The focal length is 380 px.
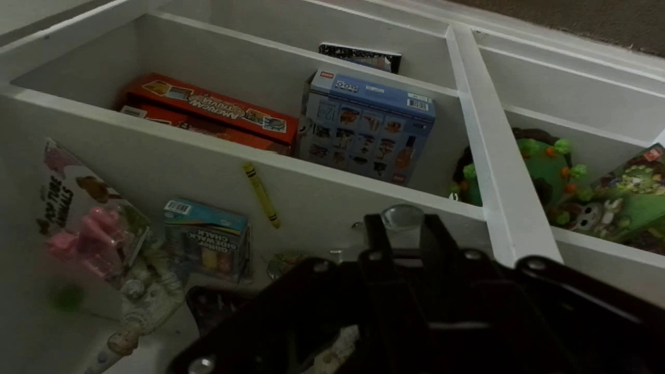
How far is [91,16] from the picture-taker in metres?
0.459

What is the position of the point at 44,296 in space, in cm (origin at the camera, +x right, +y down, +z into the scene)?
(-41.2, 15.3, 54.2)

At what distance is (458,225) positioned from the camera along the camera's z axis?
0.386 meters

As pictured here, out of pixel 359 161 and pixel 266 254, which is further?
pixel 359 161

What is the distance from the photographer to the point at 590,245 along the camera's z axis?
0.381m

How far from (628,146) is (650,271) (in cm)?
31.1

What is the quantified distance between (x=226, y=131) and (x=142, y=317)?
291mm

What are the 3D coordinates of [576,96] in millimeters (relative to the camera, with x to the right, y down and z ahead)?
(542, -208, 854)

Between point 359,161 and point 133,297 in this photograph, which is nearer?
point 133,297

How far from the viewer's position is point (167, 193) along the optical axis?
1.375 feet

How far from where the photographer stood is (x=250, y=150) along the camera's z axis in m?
0.384

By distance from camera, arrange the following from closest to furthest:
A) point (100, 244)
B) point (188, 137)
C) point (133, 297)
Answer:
1. point (188, 137)
2. point (100, 244)
3. point (133, 297)

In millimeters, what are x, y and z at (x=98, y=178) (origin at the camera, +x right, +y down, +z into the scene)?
(-248, -11, 402)

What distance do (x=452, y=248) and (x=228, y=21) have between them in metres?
0.886

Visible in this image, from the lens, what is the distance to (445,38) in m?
0.815

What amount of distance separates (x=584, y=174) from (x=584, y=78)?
1.162 ft

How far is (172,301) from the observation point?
473 mm

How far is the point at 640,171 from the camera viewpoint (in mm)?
587

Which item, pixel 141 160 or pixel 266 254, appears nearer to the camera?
pixel 141 160

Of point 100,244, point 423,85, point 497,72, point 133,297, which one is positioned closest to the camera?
point 100,244

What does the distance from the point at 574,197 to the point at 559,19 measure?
465mm

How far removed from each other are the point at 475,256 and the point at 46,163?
1.521ft

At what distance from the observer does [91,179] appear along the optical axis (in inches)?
15.93
